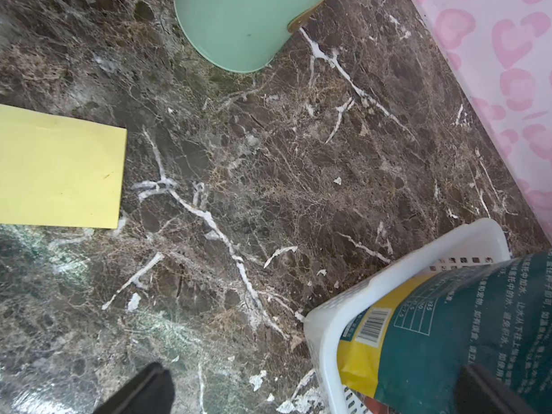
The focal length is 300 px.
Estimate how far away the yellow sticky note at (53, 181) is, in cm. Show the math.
Actual span ≈ 7.5 cm
Endpoints: (49, 225), (60, 116)
Span in the image = sqrt((60 - 49)^2 + (225 - 116)^2) = 110 px
Depth = focal length * actual span / span in the image = 300 * 7.5 / 110 = 20.5 cm
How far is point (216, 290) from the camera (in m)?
0.281
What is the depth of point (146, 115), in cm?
26.0
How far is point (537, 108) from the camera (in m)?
0.488
